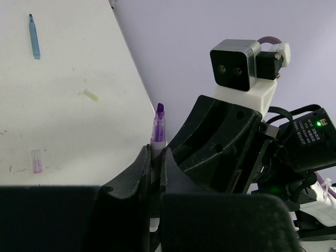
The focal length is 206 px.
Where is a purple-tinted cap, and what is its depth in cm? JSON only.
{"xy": [36, 160], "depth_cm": 34.9}
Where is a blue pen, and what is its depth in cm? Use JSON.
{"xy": [34, 36], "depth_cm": 41.8}
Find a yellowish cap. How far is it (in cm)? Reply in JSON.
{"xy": [90, 95], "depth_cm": 50.7}
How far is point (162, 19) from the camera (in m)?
0.73
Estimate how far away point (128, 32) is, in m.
0.80
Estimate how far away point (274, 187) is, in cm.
27.0
